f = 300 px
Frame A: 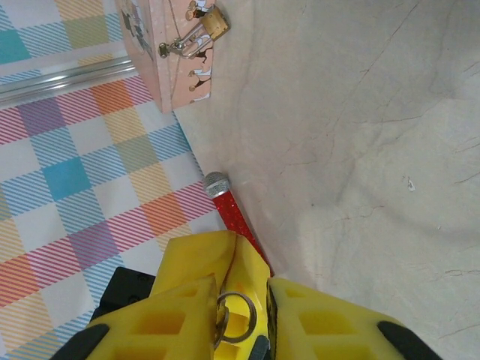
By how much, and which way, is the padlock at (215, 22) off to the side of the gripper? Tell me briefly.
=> Around 2.8 cm left.
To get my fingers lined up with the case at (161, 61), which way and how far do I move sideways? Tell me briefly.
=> 10.3 cm left, roughly.
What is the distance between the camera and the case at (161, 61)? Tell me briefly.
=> About 39.0 cm from the camera.
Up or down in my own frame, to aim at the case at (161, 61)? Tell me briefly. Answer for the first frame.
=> Up in the wrist-cam view.
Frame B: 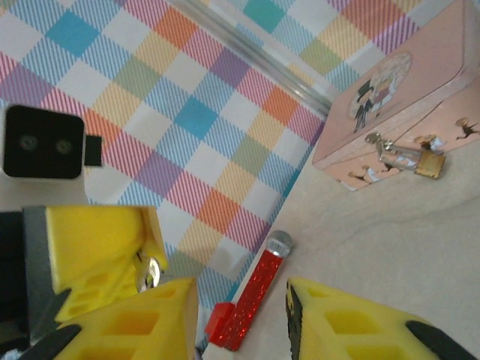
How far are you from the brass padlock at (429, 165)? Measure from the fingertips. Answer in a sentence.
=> The fingertips are 35.3 cm from the brass padlock at (429, 165).
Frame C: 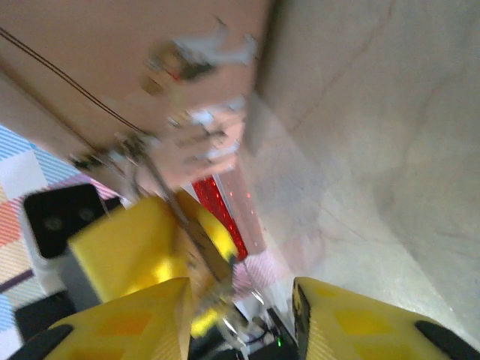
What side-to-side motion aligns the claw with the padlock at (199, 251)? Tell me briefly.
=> Roughly 1.6 cm left.
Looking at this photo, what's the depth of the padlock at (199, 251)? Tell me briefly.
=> 11.6 cm from the camera.
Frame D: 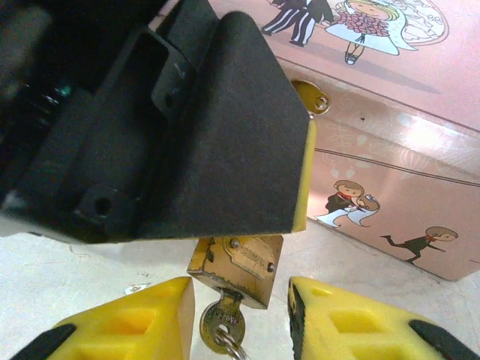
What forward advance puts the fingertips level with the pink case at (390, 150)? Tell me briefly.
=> 5.1 cm along the approach axis.
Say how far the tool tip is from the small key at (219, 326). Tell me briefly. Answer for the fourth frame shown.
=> approx 1.2 cm
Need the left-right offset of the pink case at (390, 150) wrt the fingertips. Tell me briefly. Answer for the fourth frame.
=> 6.4 cm right, approximately.
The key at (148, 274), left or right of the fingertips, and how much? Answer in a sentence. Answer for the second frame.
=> It comes to 4.1 cm left.
